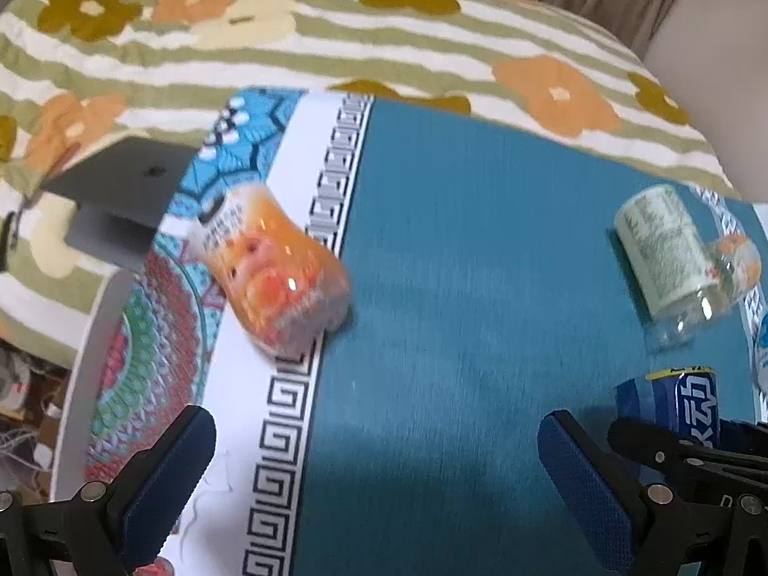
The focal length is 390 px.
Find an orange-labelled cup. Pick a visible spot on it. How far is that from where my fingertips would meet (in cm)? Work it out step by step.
Where the fingertips would meet: pixel (378, 401), depth ≈ 13.1 cm
Orange-labelled cup: pixel (273, 281), depth ≈ 16.7 cm
Ahead = object depth − fingertip depth = 16.7 − 13.1 = 3.6 cm
Right of the fingertips ≈ -4.7 cm
Down from the fingertips ≈ -4.3 cm
Straight-line distance = √(ahead² + right² + down²) = √(3.6² + (-4.7)² + (-4.3)²) = 7.3 cm
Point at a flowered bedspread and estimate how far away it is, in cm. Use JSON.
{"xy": [320, 32], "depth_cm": 65.0}
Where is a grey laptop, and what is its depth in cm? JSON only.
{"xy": [126, 200], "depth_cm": 36.7}
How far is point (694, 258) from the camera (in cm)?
19.4
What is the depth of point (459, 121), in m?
0.309
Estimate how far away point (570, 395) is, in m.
0.216
